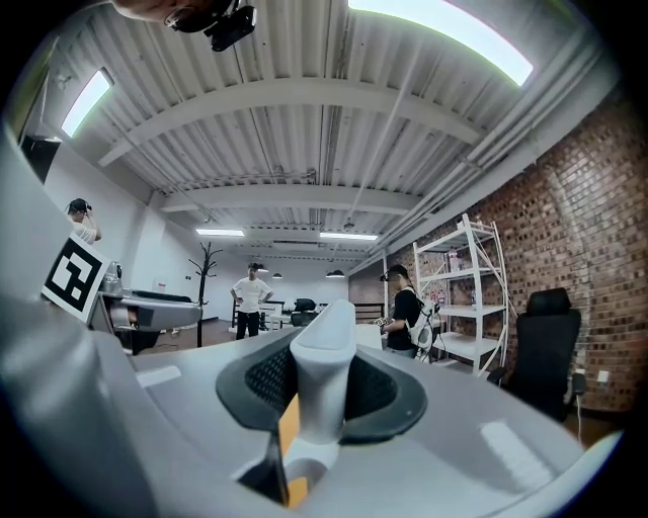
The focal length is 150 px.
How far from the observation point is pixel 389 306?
380.4 cm

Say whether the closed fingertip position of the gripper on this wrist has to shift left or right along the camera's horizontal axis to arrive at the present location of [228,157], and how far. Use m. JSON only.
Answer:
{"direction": "left", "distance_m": 1.338}

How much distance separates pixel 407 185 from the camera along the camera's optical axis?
2203 millimetres

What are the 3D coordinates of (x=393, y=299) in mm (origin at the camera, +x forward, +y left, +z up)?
(3674, -1739, -1158)

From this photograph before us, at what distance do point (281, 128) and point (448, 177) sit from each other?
2.002m

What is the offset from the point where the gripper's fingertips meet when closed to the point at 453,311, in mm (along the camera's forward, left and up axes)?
(1213, -1387, -555)

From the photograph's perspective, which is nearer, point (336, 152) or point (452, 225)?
point (336, 152)

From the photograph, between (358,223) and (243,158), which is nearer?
(243,158)

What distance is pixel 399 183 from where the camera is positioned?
2.184m

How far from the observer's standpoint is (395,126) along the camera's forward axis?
1.276 m

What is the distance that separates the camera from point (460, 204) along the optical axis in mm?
1748

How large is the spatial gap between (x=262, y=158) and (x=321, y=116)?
97.2cm

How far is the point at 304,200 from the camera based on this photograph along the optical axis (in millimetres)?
2244

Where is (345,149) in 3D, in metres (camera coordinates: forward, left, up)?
(1.652, -0.242, 1.313)

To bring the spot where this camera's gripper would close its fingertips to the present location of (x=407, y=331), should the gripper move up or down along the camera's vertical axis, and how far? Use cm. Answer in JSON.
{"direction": "down", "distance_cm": 53.8}

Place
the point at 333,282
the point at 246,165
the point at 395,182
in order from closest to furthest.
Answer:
the point at 246,165
the point at 395,182
the point at 333,282

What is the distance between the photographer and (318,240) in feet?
13.703

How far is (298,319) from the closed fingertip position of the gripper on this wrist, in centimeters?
199.9

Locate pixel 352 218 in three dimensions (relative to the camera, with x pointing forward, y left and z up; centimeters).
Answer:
(337.2, -60.6, 84.9)

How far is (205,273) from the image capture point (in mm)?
1407

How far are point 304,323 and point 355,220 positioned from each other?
2535 mm

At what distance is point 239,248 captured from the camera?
194.14 inches

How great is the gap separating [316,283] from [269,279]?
64.19 inches

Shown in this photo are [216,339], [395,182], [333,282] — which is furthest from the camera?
[333,282]

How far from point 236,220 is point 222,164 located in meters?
1.974

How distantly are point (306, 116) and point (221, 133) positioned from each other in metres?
1.033
